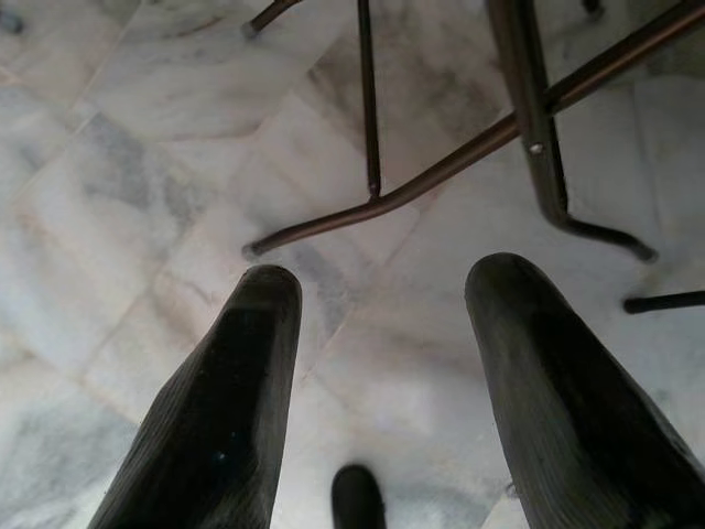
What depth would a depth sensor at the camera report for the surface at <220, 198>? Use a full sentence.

Along the camera's viewing axis, the surface at <220, 198> is 714 mm out.

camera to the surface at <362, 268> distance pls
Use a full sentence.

The camera is separated from the surface at <362, 268> by 688 mm.

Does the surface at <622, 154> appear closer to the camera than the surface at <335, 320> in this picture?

no

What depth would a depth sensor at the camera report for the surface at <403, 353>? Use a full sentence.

The surface at <403, 353> has a depth from the camera of 660 mm.

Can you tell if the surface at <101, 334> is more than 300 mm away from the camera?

yes

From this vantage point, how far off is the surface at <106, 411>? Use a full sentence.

The z-distance from the camera to the surface at <106, 411> is 631 mm.

